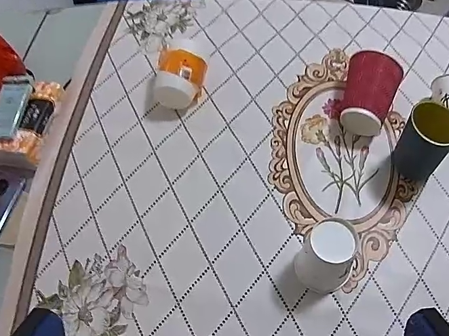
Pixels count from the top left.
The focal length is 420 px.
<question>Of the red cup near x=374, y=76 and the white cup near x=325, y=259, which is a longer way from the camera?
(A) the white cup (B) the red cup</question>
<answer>(B) the red cup</answer>
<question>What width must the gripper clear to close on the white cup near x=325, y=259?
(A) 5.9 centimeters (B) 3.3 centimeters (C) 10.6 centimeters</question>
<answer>(A) 5.9 centimeters</answer>
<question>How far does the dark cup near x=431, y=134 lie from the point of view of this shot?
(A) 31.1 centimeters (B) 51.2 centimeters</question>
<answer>(B) 51.2 centimeters</answer>
